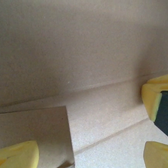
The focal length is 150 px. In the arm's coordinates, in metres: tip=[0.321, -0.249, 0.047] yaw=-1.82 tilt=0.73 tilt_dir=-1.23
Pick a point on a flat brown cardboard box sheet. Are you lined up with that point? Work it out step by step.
Flat brown cardboard box sheet: pixel (82, 50)
Where the gripper would land if lowered vertically: (65, 133)
Offset right in the image ≈ 0.017 m
Offset up in the image ≈ 0.067 m
Image right, in the arm's axes = (cos(yaw), sin(yaw)) = (cos(-1.82), sin(-1.82)) = (-0.247, -0.969)
Image up, in the arm's axes = (-sin(yaw), cos(yaw)) = (0.969, -0.247)
Move = offset right · image right + offset up · image up = 0.017 · (-0.247, -0.969) + 0.067 · (0.969, -0.247) = (0.061, -0.033) m
New position = tip + move = (0.321, -0.249) + (0.061, -0.033) = (0.382, -0.282) m
Distance to move = √(0.061² + (-0.033)²) = 0.069 m
Lined up (within 0.02 m)? 0.069 ≥ 0.02, so no
